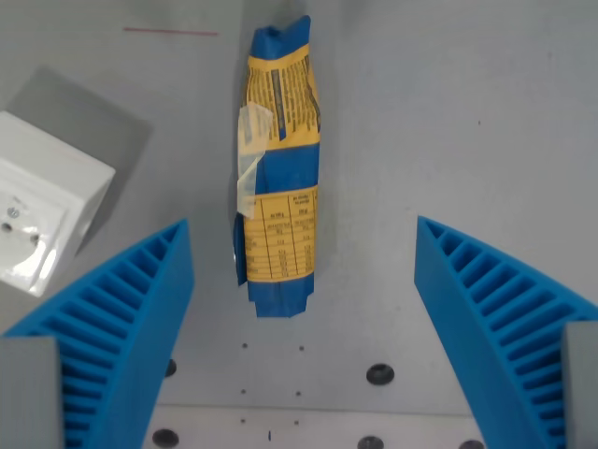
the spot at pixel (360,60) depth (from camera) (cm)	28.6
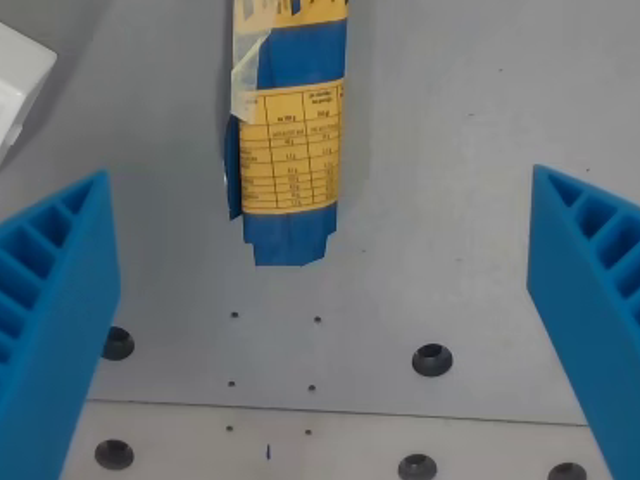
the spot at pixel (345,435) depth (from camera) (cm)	48.5
